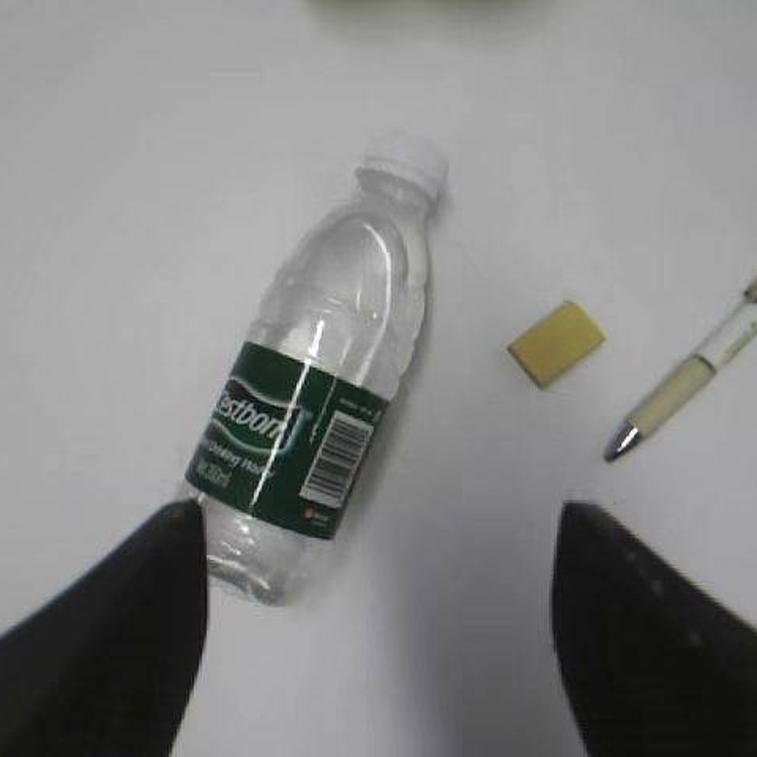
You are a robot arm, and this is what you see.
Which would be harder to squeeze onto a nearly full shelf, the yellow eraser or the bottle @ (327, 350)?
the bottle

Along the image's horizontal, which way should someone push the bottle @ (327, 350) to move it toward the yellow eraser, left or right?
right

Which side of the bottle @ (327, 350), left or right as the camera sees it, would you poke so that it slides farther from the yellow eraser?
right

